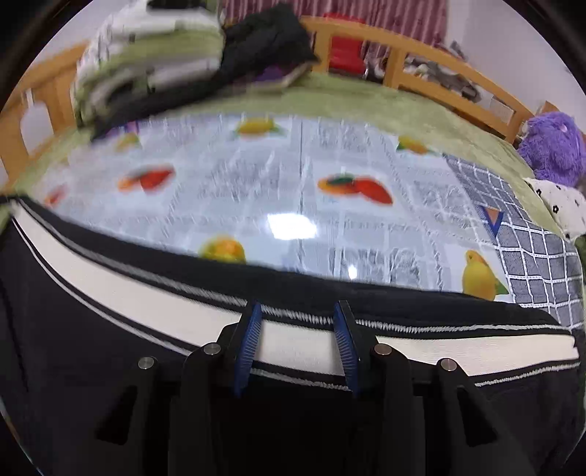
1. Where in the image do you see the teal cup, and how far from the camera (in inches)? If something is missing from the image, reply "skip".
skip
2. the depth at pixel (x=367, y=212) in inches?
8.2 inches
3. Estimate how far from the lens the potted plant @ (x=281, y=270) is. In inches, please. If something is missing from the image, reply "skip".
skip
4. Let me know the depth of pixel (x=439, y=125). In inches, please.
19.0 inches
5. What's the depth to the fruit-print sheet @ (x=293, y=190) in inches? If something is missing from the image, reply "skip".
8.6 inches
